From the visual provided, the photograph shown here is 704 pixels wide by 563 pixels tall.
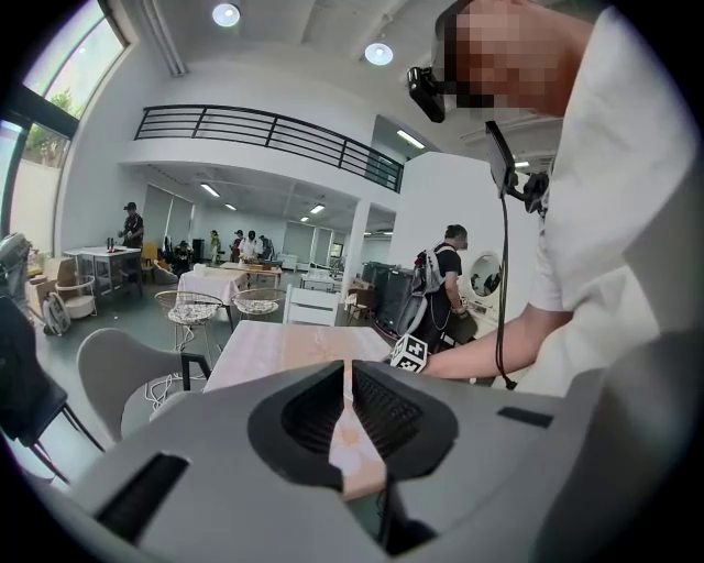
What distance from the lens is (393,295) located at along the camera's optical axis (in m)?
2.600

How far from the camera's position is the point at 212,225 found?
4681 mm

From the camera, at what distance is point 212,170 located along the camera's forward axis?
258.7 centimetres

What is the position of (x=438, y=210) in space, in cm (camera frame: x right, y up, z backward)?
(158.3, 128.4, -269.0)

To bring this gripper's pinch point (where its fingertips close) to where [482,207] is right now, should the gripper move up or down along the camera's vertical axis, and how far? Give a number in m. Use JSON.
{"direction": "up", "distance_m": 1.149}

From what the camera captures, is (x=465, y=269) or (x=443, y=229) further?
(x=443, y=229)

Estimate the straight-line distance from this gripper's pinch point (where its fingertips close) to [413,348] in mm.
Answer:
316

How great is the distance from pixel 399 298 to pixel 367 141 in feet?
11.906

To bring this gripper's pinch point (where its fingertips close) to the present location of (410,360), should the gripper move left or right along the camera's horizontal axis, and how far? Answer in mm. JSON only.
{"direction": "right", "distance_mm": 127}

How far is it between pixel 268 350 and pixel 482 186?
317.1 centimetres

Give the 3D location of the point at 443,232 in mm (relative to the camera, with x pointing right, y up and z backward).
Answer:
(1593, 835, -2588)

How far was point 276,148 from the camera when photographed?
2.468m

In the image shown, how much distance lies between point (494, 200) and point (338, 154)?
3.005m

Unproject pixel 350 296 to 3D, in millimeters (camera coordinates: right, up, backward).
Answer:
(-15, -240, -2561)

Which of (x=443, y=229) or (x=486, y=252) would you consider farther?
(x=443, y=229)

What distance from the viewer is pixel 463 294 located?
220.1 centimetres

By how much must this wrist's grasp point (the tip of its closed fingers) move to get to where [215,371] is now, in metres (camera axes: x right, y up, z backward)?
(-0.411, -0.214, -0.264)

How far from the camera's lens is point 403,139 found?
14.917ft

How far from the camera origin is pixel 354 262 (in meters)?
3.589

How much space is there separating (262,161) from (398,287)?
323.0cm

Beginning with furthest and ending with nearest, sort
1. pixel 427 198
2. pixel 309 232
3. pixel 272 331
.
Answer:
pixel 309 232 → pixel 427 198 → pixel 272 331

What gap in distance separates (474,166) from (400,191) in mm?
1832

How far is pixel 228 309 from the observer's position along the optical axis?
159.3cm

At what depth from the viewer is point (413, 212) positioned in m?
3.250

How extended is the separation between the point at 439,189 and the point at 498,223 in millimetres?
1334

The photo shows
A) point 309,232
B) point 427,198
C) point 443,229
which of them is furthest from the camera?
point 309,232

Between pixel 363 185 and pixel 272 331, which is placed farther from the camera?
pixel 363 185
